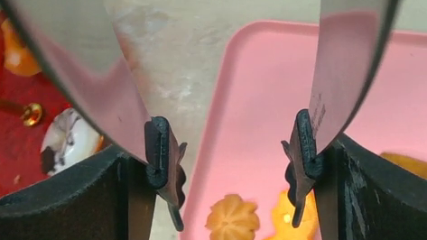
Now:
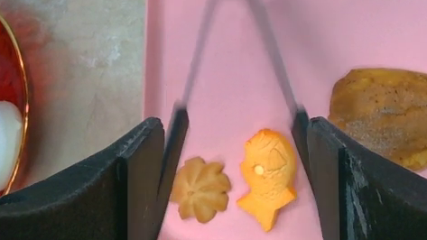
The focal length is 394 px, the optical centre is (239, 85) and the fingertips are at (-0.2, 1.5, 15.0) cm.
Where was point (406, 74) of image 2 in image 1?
out of view
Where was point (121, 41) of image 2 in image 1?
[194, 82]
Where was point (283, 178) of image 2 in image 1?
[305, 230]
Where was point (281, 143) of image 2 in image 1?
[310, 199]
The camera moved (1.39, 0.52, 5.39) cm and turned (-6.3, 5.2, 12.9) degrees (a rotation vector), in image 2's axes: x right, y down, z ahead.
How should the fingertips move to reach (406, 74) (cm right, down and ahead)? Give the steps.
In image 1: out of view, so can't triangulate
Estimated depth ≈ 23.7 cm
Right of the camera = (x − centre x) × depth / focal length = (406 − 239) × 23.7 / 394 = 10.0 cm
Down from the camera = (y − centre y) × depth / focal length = (74 − 85) × 23.7 / 394 = -0.7 cm
From the fingertips = (right, down, depth) − fingertips = (10.0, -0.7, 23.7) − (-0.2, 1.5, 15.0) = (10.2, -2.2, 8.7) cm
Would closing now pinch that exact spot? no
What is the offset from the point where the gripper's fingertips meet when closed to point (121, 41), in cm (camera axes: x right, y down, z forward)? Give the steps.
In image 1: (194, 82)
Lens distortion: small
Corrected for the turn = (194, 82) rotated by (6.3, -5.2, -12.9) degrees = (153, 53)
Shift in x = 153 − 121 = 32 px
Pixels from centre = 153 − 239 = -86 px
Depth = (focal length × move right − pixels from centre × move ahead) / shift = (394 × 1.39 − (-86) × 5.39) / 32 = (547.66 − (-463.54)) / 32 = 1011.2 / 32 = 31.6 cm
Right of the camera = (x − centre x) × depth / focal length = (121 − 239) × 31.6 / 394 = -9.5 cm
Down from the camera = (y − centre y) × depth / focal length = (41 − 85) × 31.6 / 394 = -3.5 cm
From the fingertips = (right, down, depth) − fingertips = (-9.5, -3.5, 31.6) − (-0.2, 1.5, 15.0) = (-9.3, -5.0, 16.6) cm
Would closing now pinch that exact spot? no
